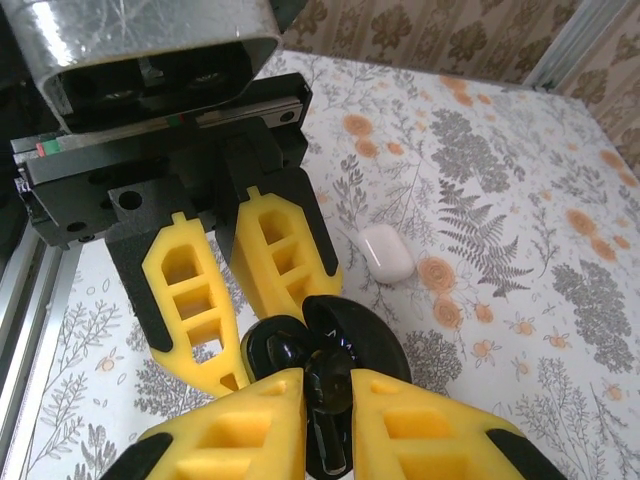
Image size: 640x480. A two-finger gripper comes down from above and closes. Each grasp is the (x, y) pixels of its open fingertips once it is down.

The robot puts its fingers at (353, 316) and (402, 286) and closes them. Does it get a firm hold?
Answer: No

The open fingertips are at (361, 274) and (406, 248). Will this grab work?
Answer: Yes

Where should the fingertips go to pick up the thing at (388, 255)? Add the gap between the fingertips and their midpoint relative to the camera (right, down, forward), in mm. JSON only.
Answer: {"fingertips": [[348, 276], [416, 245]], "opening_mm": 86, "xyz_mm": [59, 20, 378]}

